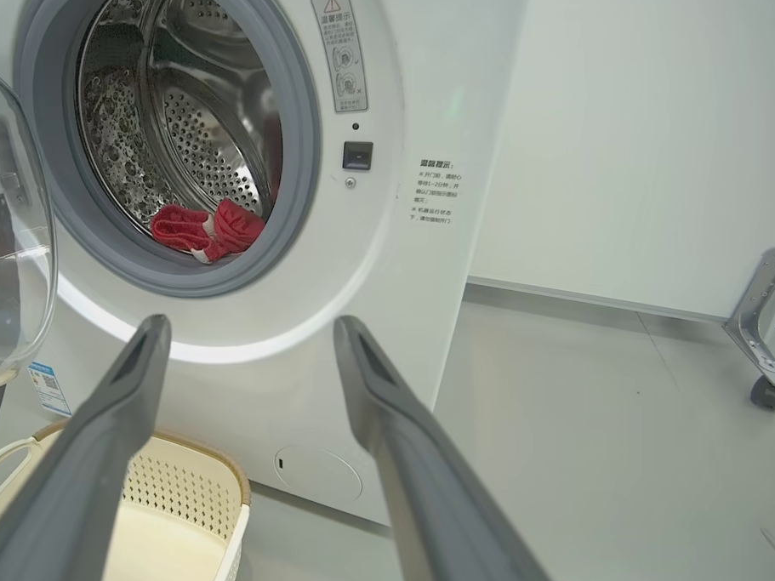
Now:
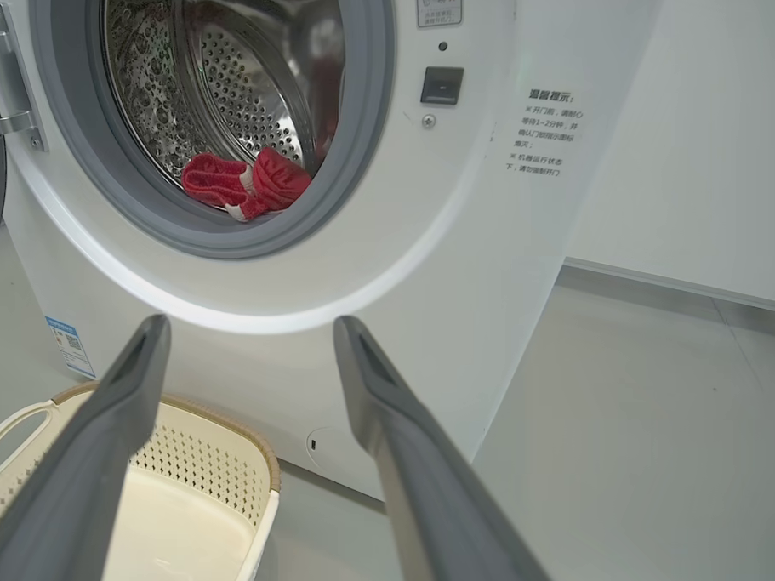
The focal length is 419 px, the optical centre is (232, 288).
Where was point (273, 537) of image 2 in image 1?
[245, 550]
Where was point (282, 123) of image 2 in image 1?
[240, 172]
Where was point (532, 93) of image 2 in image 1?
[422, 162]
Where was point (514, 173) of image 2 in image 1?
[416, 222]
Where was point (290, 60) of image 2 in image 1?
[244, 119]
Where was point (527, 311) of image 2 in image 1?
[442, 331]
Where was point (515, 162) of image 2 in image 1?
[416, 213]
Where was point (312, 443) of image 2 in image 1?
[280, 462]
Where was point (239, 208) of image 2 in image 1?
[203, 252]
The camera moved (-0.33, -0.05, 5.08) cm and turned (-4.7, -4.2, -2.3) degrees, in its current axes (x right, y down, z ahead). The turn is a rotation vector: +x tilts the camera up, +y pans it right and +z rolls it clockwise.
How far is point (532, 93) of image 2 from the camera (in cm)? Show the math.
Same point in image 1: (422, 162)
Lens distortion: too large to triangulate
Estimated depth ≈ 20.5 cm
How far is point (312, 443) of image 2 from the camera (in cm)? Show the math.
Same point in image 1: (280, 462)
Lens distortion: small
Corrected for the turn = (280, 462) rotated by (4.7, 4.2, 2.3) degrees = (303, 427)
Shift in y = 427 − 443 = -16 px
Pixels from centre = 427 − 288 = 139 px
Depth = (focal length × move down − pixels from centre × move ahead) / shift = (419 × (-0.05) − 139 × 5.08) / (-16) = (-20.95 − 706.12) / (-16) = -727.07 / (-16) = 45.4 cm
